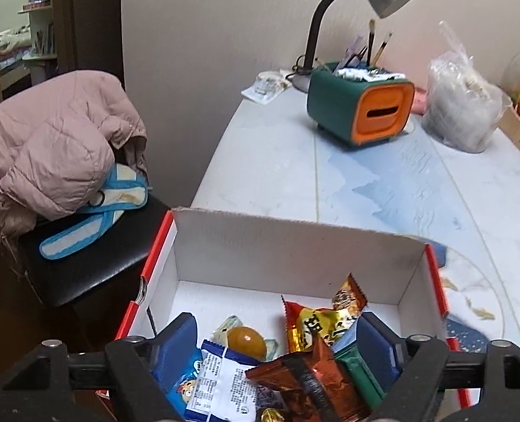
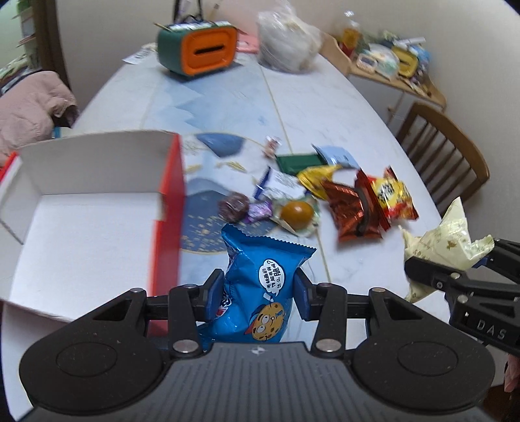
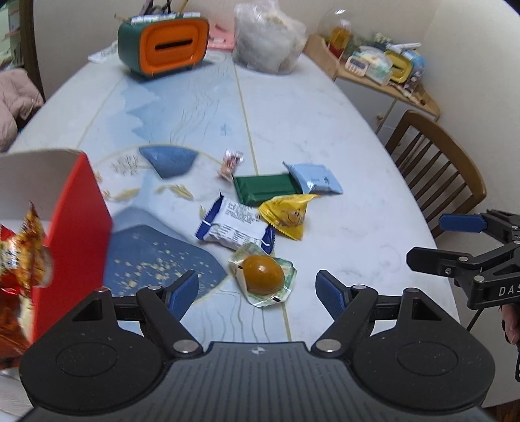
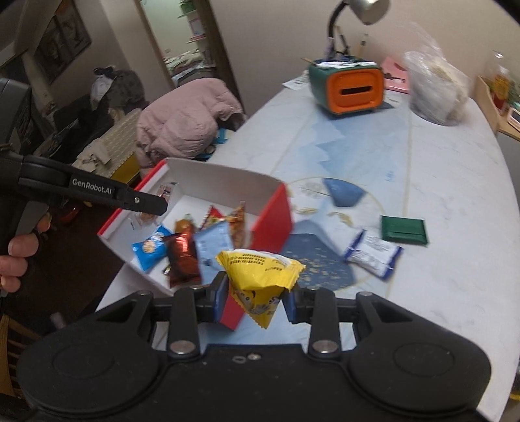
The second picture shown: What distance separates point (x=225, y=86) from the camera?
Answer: ~560 mm
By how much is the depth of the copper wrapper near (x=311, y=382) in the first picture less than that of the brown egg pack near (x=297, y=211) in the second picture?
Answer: 46 mm
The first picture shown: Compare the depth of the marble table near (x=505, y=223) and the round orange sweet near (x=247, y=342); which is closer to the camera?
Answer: the round orange sweet
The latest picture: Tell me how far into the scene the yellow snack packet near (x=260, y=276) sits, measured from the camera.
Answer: ~125 mm
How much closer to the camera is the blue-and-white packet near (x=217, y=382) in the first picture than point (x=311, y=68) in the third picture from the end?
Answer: 439 mm
